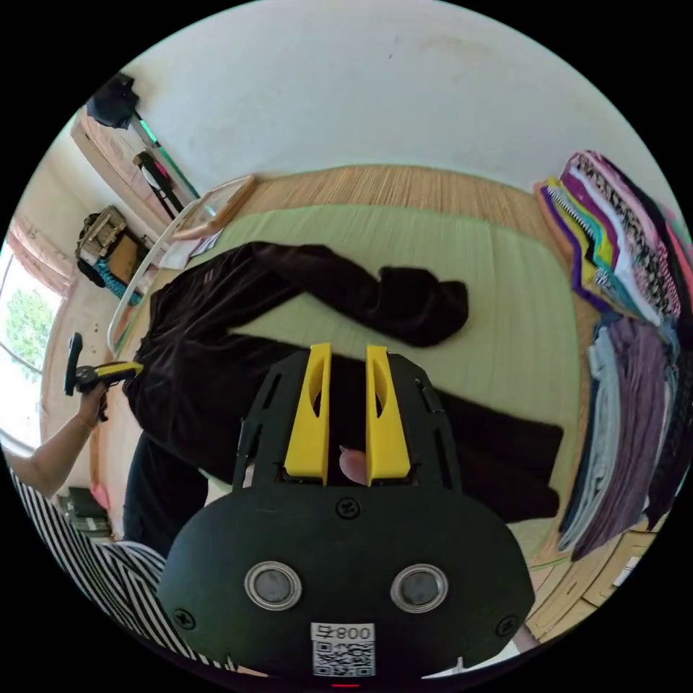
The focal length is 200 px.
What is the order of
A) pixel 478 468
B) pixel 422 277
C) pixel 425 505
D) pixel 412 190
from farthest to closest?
pixel 412 190, pixel 422 277, pixel 478 468, pixel 425 505

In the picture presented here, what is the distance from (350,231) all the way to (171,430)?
680 mm

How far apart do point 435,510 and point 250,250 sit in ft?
2.057

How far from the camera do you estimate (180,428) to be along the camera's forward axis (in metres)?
0.361

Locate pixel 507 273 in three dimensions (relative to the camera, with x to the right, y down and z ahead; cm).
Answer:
(36.1, -17.5, 33.9)

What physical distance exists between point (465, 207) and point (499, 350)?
1.412 feet

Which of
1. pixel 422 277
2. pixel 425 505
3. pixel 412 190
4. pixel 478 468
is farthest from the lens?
pixel 412 190

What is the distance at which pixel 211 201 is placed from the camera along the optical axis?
2.353 feet

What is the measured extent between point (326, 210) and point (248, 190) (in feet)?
1.720

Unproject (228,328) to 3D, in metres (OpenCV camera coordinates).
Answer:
(-0.286, -0.061, 0.450)

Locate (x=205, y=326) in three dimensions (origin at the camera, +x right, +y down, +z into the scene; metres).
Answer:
(-0.352, -0.067, 0.440)

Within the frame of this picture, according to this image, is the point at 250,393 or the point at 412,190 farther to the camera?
the point at 412,190

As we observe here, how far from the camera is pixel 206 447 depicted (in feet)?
1.104

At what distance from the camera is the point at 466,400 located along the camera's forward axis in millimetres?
288

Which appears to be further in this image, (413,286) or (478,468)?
(413,286)

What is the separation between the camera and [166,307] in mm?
544

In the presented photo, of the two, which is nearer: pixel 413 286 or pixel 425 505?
pixel 425 505

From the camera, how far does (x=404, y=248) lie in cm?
41.7

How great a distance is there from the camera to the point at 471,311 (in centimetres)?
33.5

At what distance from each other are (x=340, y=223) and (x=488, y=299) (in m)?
0.421

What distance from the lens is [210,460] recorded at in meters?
0.326

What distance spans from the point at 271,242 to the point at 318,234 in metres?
0.156

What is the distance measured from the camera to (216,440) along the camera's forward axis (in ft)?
1.106
